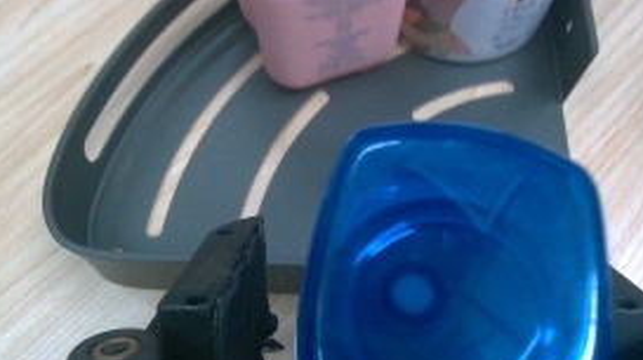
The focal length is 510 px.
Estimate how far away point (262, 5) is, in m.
0.20
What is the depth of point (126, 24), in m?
0.27
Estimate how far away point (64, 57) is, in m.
0.26
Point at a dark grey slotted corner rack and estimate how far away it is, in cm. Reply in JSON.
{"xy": [97, 191], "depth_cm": 22.9}
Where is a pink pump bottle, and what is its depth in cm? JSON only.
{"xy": [323, 5], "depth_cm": 20.2}
